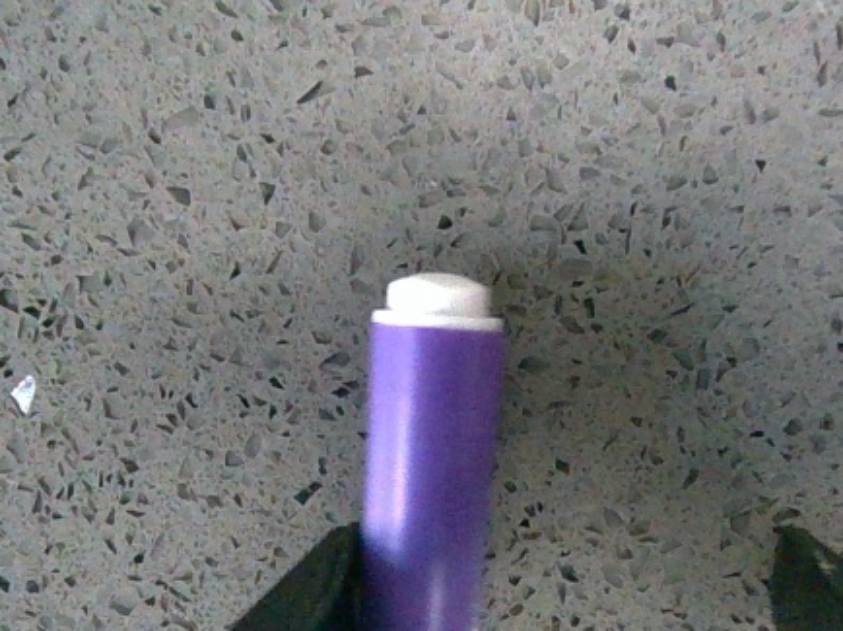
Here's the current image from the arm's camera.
depth reading for the purple pen @ [438, 340] = 3 inches
lateral correction for the purple pen @ [438, 340] = left
